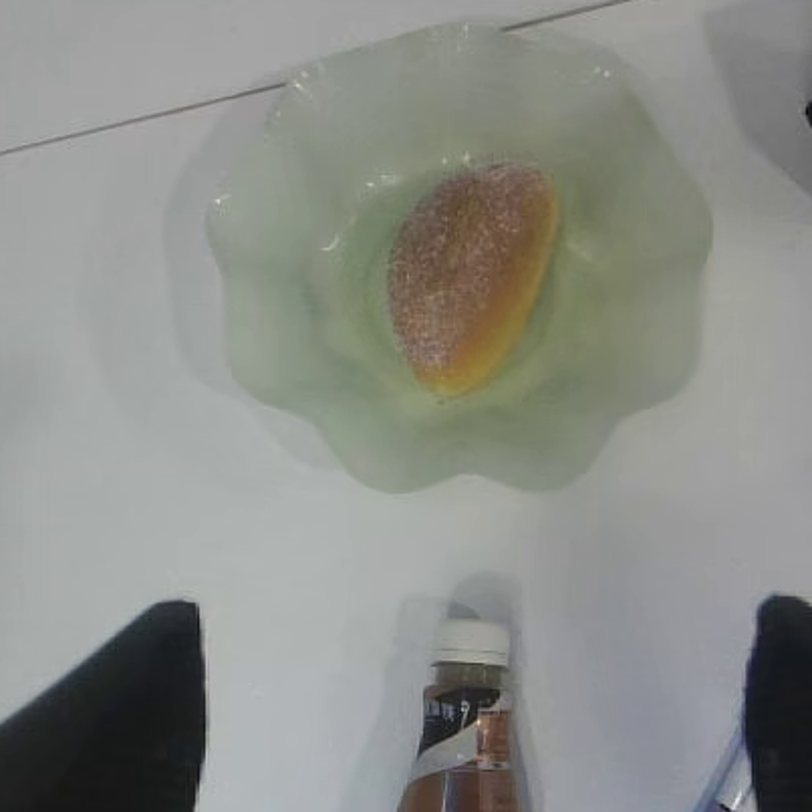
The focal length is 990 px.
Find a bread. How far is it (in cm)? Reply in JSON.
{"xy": [472, 244], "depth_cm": 41.4}
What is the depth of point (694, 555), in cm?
45.6
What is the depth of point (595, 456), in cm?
44.0
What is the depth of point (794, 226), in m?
0.496
